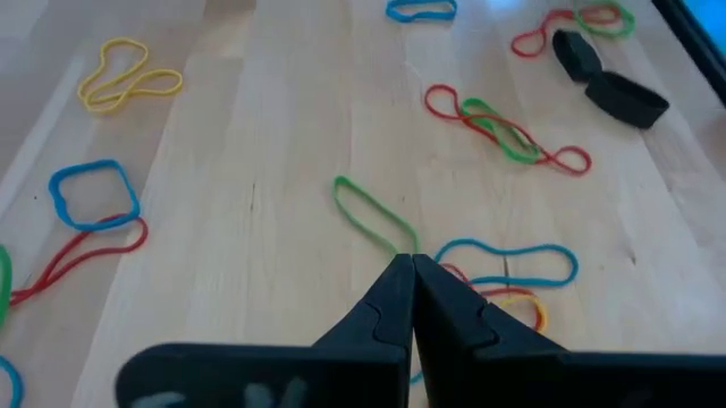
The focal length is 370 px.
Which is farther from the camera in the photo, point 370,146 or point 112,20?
point 112,20

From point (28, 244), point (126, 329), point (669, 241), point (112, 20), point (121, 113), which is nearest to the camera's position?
point (126, 329)

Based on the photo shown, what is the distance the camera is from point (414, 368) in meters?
0.20

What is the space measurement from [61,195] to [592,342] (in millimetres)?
345

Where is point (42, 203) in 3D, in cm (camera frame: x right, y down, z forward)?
(-21.1, -0.3, 23.7)

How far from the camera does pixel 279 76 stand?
1.010 ft

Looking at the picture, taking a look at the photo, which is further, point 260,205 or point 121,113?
point 121,113

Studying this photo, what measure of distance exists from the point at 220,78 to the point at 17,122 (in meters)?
0.15

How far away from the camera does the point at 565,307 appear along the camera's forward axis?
22.1 centimetres

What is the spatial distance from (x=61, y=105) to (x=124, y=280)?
165 millimetres

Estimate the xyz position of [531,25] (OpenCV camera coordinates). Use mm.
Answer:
(164, -182, 362)

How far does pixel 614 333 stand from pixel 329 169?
206 mm

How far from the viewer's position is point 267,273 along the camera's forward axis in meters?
0.22

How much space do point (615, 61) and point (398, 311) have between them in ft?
1.27

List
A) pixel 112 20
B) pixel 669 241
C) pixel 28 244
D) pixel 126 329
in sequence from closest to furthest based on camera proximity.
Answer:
pixel 126 329 → pixel 28 244 → pixel 669 241 → pixel 112 20

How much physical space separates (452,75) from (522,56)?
7.6 cm

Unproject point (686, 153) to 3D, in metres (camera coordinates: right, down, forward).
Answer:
(0.255, -0.044, 0.289)

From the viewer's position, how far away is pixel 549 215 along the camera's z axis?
253 mm

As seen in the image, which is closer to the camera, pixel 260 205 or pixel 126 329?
pixel 126 329

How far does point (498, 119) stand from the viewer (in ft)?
0.96

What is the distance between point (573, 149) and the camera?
0.933 feet

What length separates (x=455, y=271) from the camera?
0.23 meters

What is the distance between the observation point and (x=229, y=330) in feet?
0.67
